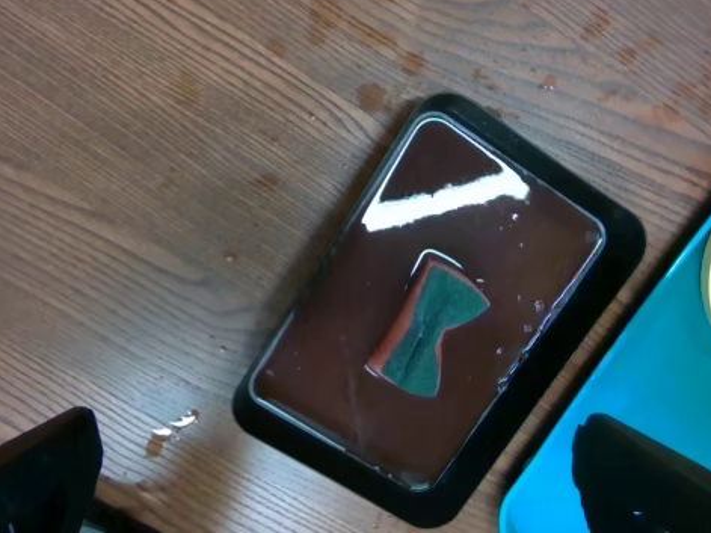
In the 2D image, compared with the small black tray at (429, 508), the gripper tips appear higher.
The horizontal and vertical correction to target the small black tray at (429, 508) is 7.2 cm right and 26.8 cm down.
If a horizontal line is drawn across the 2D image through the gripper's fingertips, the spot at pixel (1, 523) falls below it.
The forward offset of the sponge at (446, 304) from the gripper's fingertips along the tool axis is 24.4 cm.
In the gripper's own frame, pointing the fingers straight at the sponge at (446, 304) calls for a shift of 8.0 cm right and 11.7 cm down.
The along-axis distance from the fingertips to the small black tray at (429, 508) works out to 18.7 cm.
